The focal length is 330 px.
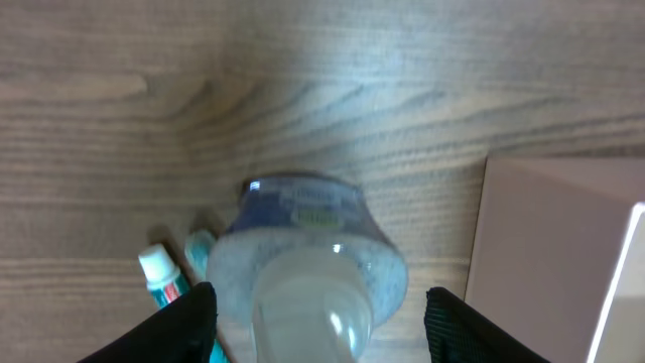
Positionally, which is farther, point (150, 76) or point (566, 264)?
point (150, 76)

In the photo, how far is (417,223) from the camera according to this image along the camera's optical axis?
0.23m

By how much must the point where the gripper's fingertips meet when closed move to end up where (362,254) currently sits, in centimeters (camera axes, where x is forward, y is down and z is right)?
(3.2, -0.6, 1.6)

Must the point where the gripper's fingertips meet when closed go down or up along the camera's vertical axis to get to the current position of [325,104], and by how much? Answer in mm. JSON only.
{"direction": "up", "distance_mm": 83}

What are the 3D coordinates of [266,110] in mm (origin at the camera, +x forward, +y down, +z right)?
(206, -45, -36)

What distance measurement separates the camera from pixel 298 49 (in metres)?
0.20

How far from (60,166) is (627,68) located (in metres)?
0.37

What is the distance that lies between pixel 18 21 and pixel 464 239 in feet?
1.02

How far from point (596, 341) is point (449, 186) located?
4.48 inches

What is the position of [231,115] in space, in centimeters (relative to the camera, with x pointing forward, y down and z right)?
(20.5, -4.2, -5.8)

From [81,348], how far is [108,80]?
7.77 inches

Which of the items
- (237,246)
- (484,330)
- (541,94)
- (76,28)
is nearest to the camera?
(484,330)

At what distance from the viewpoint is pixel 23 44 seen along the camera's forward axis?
0.19 metres

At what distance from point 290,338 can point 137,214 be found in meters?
0.17

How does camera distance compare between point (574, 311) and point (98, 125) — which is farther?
point (98, 125)

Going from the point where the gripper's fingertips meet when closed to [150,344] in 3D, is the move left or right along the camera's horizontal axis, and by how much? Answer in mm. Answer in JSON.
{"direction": "left", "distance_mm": 32}

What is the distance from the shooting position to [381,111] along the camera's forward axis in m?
0.21

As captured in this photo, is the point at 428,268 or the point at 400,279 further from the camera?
the point at 428,268

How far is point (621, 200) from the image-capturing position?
5.12 inches

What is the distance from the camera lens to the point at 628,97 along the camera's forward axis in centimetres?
22.0

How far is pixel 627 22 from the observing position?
8.17 inches

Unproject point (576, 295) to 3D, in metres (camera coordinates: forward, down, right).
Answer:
(0.149, 0.052, 0.117)

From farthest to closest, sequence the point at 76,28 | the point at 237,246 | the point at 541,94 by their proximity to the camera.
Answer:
the point at 541,94, the point at 76,28, the point at 237,246

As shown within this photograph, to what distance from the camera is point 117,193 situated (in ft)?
0.70

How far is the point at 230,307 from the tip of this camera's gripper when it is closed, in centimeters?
5.3

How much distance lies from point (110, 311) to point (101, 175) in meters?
0.10

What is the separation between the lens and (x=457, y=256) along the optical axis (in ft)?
0.80
